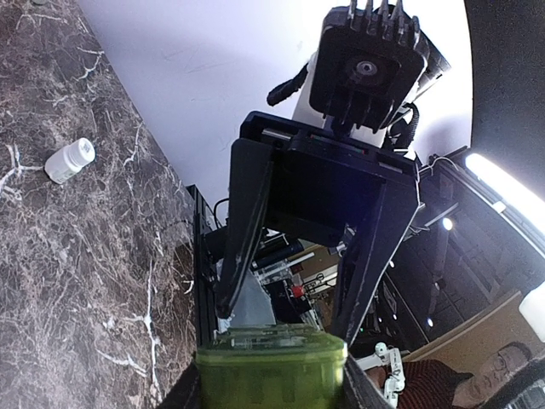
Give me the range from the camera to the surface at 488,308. 2065 millimetres
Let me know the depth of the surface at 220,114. 675 millimetres
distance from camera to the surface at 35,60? 249 millimetres
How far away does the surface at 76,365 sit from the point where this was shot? 175 millimetres
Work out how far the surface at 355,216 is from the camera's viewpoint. 163 millimetres
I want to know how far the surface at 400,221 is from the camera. 127 millimetres
